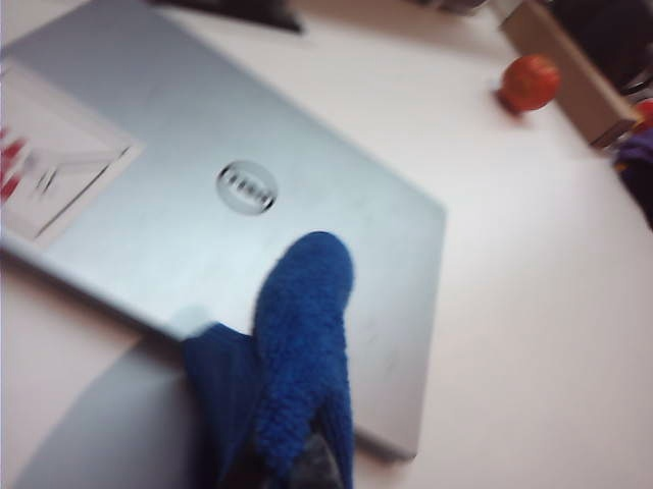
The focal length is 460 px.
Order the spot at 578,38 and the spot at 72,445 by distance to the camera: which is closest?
The spot at 72,445
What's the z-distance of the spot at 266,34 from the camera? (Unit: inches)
17.5 inches
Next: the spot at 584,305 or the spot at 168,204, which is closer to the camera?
The spot at 168,204
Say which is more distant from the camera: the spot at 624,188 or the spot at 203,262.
The spot at 624,188
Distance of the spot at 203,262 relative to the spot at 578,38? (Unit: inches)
36.6 inches
